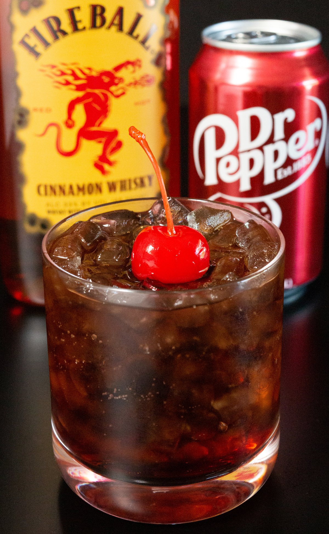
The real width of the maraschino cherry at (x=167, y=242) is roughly 0.025 m.
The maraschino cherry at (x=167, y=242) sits 0.374 m from the camera.
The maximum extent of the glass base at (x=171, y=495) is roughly 0.064 m.
